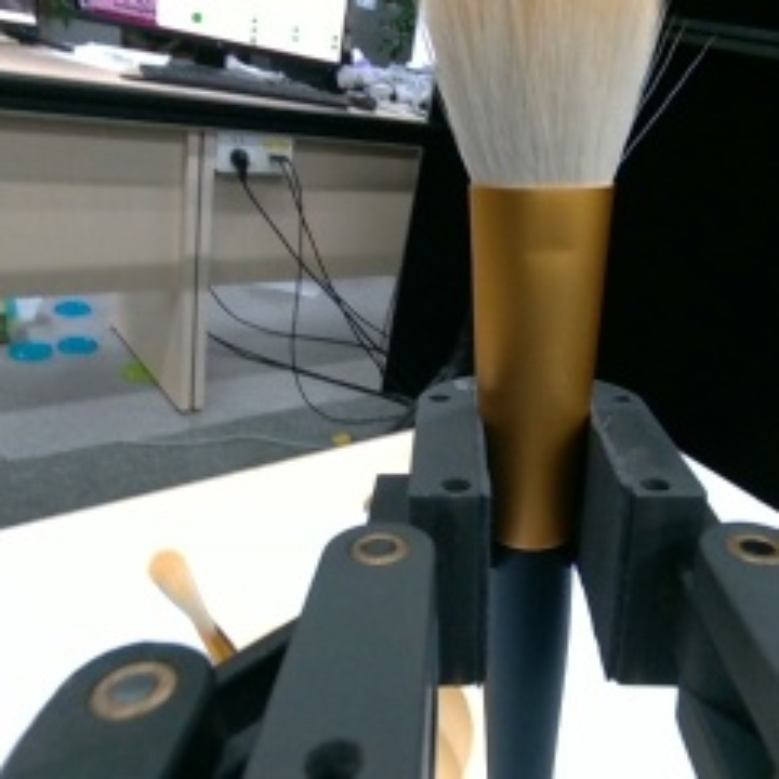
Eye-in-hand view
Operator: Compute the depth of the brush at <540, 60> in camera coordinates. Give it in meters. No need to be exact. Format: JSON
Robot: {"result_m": 0.08}
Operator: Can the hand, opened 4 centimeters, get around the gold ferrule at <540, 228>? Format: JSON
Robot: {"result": true}
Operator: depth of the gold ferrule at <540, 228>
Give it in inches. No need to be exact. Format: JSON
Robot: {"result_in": 3}
